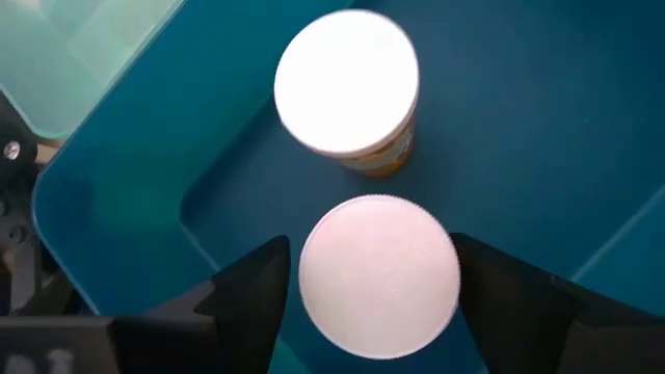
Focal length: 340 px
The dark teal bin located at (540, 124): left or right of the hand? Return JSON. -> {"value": "right"}
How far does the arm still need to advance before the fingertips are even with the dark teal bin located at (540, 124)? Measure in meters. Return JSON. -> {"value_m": 0.060}
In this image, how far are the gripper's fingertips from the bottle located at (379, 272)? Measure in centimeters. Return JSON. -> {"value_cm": 1.4}
